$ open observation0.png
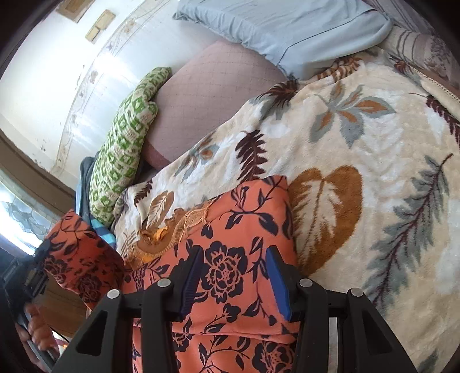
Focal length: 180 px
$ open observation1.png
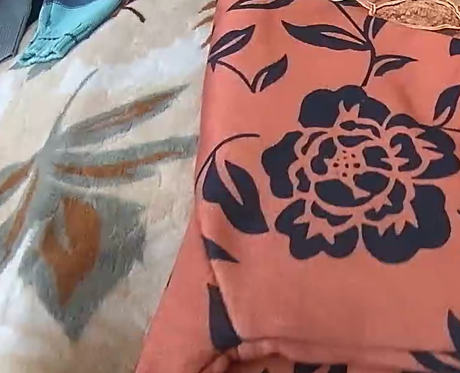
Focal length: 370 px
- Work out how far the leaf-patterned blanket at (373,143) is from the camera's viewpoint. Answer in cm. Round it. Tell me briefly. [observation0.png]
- Close to 16 centimetres.
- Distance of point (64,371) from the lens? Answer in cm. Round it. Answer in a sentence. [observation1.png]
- I'd say 11 centimetres.
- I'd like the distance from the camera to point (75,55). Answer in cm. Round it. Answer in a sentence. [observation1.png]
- The camera is 25 centimetres from point (75,55).
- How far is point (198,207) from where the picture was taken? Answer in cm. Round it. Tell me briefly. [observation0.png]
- 28 centimetres or so.
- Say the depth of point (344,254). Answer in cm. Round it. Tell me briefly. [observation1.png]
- Depth: 11 centimetres.
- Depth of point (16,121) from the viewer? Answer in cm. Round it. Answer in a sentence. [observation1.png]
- It's roughly 23 centimetres from the lens.
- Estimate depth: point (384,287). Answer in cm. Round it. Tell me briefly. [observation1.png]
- 10 centimetres.
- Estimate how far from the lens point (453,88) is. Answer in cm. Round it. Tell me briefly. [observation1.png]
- 14 centimetres or so.
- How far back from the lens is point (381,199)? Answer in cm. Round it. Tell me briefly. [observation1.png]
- Maybe 11 centimetres.
